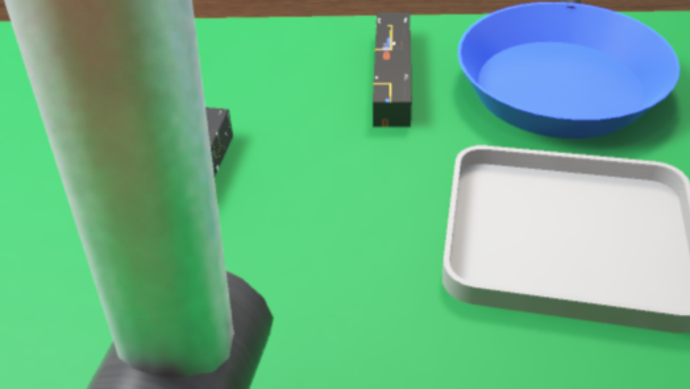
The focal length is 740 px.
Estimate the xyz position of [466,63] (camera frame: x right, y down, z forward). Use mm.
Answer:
(143, -155, 887)

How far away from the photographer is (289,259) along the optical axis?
0.713 metres

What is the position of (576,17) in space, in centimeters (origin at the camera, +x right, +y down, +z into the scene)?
(28.9, -22.2, 95.1)

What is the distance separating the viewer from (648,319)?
64.0 cm

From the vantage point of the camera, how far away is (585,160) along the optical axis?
30.41 inches

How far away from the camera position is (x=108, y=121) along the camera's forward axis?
0.908 feet

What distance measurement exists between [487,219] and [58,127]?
1.722 feet

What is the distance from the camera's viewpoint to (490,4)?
9.252 feet

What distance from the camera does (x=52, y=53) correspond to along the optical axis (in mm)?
257

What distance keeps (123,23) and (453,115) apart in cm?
64.9

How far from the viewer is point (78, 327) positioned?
25.93 inches

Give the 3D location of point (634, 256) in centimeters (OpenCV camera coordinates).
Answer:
(26.4, 5.6, 70.3)

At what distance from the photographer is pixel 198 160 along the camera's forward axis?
31.9 cm

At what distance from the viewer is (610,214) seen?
0.743 meters
